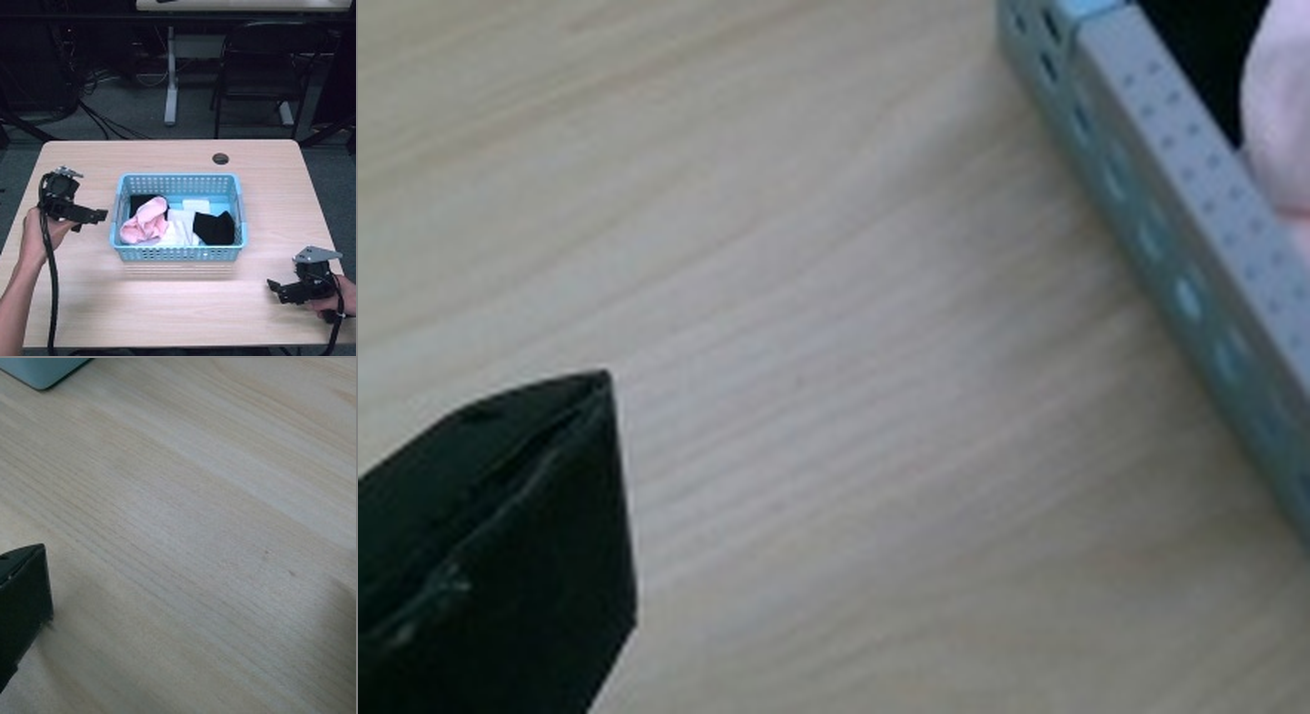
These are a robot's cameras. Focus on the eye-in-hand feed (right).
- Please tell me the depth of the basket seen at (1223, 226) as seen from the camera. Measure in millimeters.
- 150 millimeters
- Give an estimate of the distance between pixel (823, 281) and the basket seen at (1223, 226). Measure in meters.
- 0.11 meters
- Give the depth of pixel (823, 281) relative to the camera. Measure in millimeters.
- 248 millimeters
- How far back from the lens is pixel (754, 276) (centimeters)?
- 25 centimeters
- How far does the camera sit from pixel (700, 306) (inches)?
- 10 inches
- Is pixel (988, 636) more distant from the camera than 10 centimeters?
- yes
